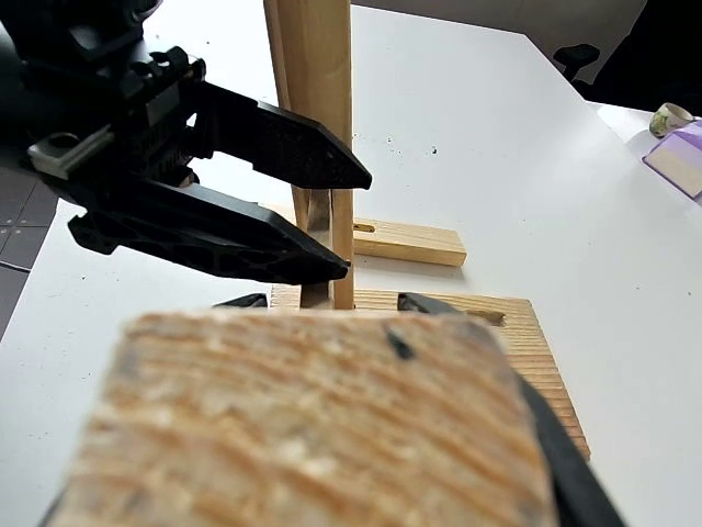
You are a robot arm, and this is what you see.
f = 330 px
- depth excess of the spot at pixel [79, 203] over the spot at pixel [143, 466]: 58 millimetres
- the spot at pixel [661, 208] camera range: 477 millimetres
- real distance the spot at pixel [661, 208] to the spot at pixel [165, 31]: 789 millimetres
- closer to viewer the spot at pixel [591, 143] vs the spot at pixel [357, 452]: the spot at pixel [357, 452]
